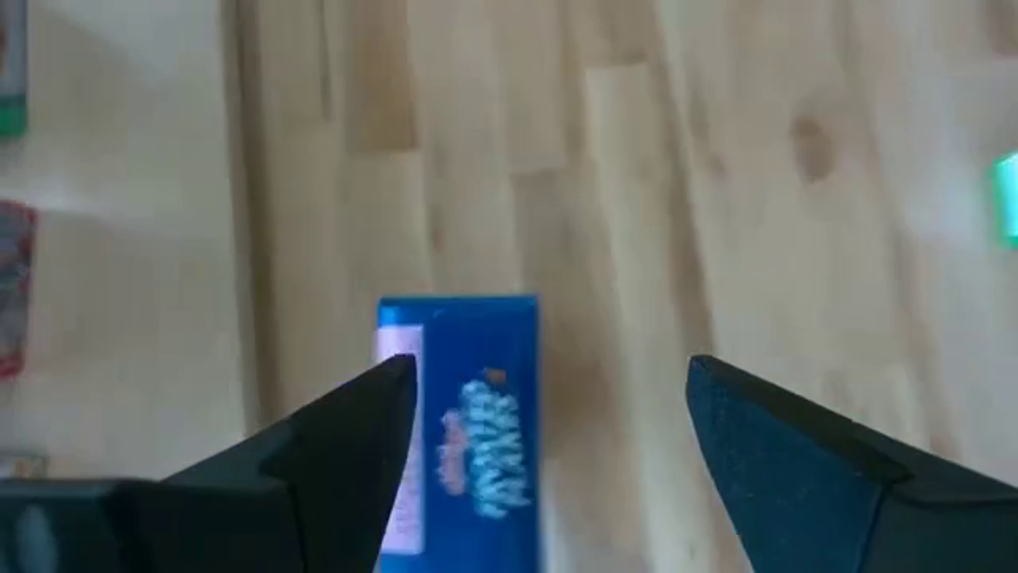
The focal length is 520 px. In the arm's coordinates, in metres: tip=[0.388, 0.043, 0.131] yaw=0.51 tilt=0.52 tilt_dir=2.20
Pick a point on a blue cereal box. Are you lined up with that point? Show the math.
Blue cereal box: at (463, 428)
Spot straight below the gripper: (555, 379)
Gap right in the picture ≈ -0.022 m
Gap up in the picture ≈ -0.011 m
Picture right, in the arm's axes = (cos(yaw), sin(yaw)) = (cos(0.51), sin(0.51)) = (0.873, 0.488)
Picture up, in the arm's axes = (-sin(yaw), cos(yaw)) = (-0.488, 0.873)
Move = gap right * picture right + gap up * picture up = -0.022 * (0.873, 0.488) + (-0.011) * (-0.488, 0.873) = (-0.014, -0.020) m
Target = tip + move = (0.388, 0.043) + (-0.014, -0.020) = (0.374, 0.023) m
Length of the move = sqrt((-0.014)^2 + (-0.020)^2) = 0.024 m
Lined up (within 0.02 m)? 0.024 >= 0.02, so no
